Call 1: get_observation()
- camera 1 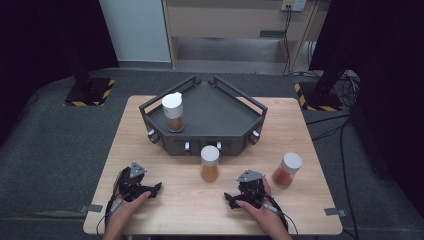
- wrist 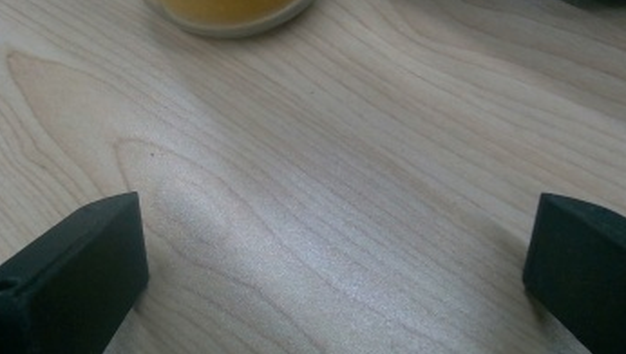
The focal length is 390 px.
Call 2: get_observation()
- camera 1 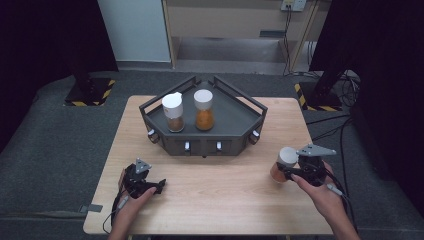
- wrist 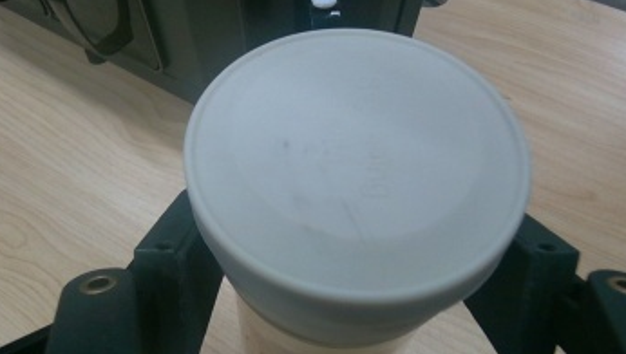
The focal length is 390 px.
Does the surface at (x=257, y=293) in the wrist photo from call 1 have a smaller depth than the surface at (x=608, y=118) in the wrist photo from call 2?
Yes
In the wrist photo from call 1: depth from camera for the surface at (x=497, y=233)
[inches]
3.5
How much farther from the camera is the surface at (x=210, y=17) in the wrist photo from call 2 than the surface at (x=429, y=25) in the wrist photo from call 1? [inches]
3.3
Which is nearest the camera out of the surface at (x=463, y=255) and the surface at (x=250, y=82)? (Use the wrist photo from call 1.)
surface at (x=463, y=255)
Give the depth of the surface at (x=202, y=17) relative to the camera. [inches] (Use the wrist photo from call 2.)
7.9
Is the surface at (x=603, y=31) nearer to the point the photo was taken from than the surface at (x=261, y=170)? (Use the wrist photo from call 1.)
No
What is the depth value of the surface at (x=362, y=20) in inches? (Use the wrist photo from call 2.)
8.8
